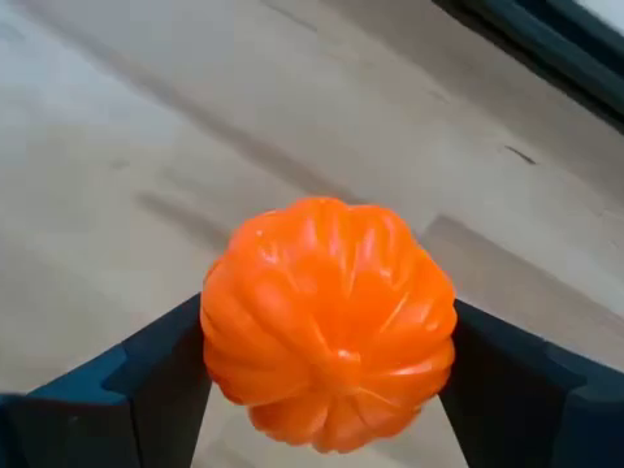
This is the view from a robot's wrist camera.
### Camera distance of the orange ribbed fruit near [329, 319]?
7.6 centimeters

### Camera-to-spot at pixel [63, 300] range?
18.4 centimeters

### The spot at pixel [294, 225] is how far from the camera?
8.1 centimeters

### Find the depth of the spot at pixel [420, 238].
19.1 centimeters

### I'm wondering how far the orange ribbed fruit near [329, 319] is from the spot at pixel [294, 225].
1.9 centimeters

